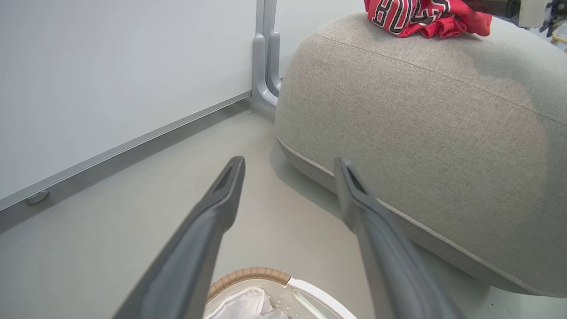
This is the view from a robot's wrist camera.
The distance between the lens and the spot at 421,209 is 0.34 m.
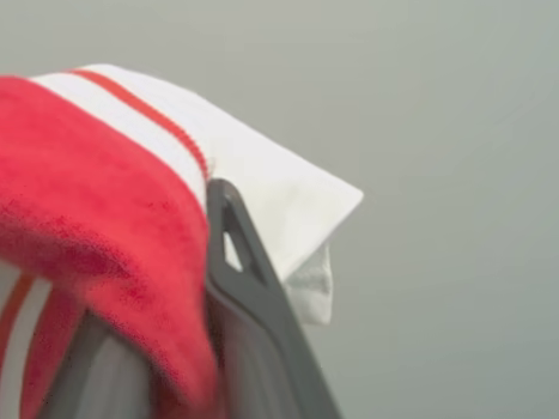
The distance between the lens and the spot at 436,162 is 0.58 m.
